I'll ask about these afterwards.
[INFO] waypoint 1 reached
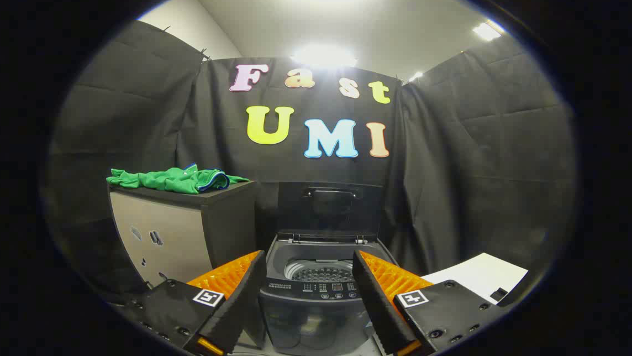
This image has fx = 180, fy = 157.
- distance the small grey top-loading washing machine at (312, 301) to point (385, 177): 1.1 m
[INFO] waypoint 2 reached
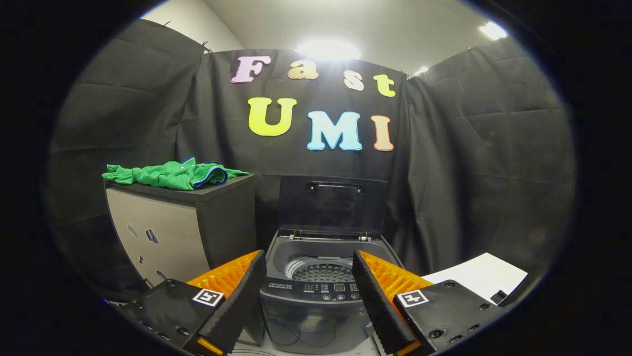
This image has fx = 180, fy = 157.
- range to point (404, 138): 1.2 m
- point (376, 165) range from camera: 1.2 m
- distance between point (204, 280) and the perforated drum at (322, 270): 0.5 m
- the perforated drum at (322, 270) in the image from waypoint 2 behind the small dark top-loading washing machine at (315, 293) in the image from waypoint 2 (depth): 0.2 m
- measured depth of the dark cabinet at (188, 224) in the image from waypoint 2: 0.2 m
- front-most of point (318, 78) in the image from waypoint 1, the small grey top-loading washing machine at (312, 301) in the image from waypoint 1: the small grey top-loading washing machine at (312, 301) in the image from waypoint 1
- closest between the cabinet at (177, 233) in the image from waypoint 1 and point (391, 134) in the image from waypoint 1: the cabinet at (177, 233) in the image from waypoint 1
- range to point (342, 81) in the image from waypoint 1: 1.2 m
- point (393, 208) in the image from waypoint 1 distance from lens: 1.2 m
